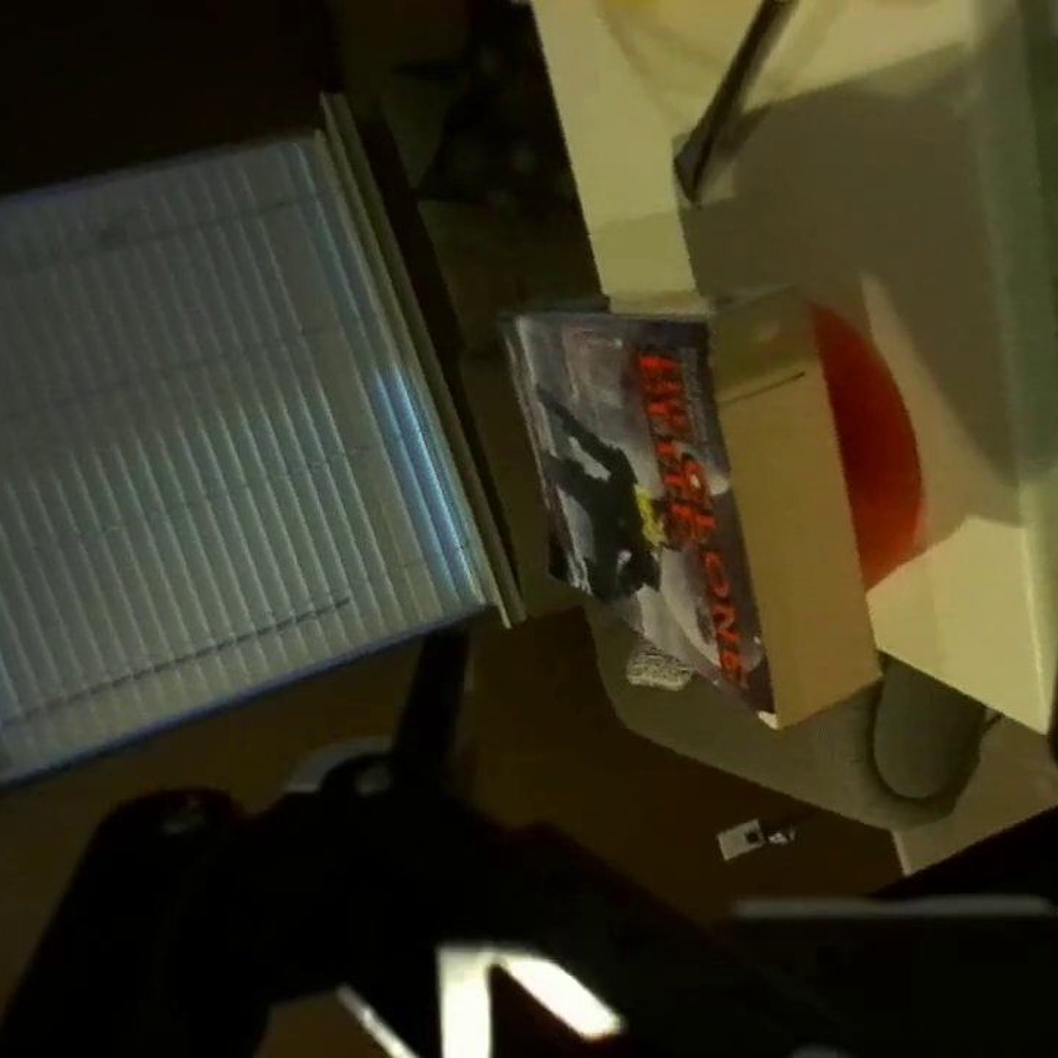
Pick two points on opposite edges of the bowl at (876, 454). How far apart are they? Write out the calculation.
Physical size ≈ 7.4 cm
Edges: (854, 328), (900, 565)
Apparent size = √((900 - 854)² + (565 - 328)²) = 241 px
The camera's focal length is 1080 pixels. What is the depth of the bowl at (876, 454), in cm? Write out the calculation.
Distance = focal length · physical size / apparent size = 1080 · 7.4 / 241 = 33.2 cm
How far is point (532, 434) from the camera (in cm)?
40.8
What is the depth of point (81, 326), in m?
2.321
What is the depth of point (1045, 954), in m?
0.090
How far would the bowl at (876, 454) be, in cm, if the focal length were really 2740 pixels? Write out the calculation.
Distance = focal length · physical size / apparent size = 2740 · 7.4 / 241 = 84.1 cm
